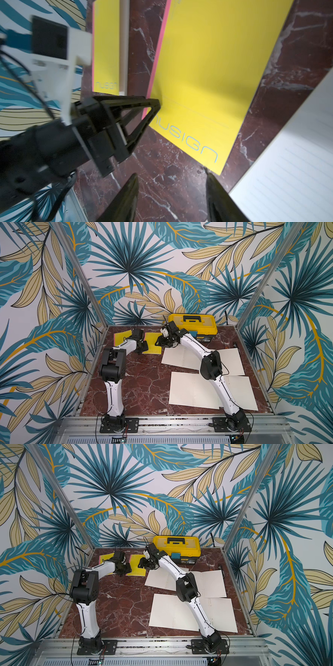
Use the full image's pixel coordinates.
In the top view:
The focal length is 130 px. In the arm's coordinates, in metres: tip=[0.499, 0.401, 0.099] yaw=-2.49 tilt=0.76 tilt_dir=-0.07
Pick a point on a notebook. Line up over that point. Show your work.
Notebook: pixel (208, 64)
Spot straight below the gripper: (209, 150)
Error right in the image ≈ 0.001 m
Error up in the image ≈ 0.101 m
Image right, in the arm's axes = (cos(yaw), sin(yaw)) = (cos(-2.49), sin(-2.49)) = (-0.795, -0.606)
Image up, in the arm's axes = (-sin(yaw), cos(yaw)) = (0.606, -0.795)
Move = error right × image right + error up × image up = 0.001 × (-0.795, -0.606) + 0.101 × (0.606, -0.795) = (0.060, -0.081) m
Goal = tip + move = (0.499, 0.401) + (0.060, -0.081) = (0.559, 0.320) m
Length of the move = √(0.060² + (-0.081)²) = 0.101 m
Lined up already (within 0.02 m)? 0.101 ≥ 0.02, so no
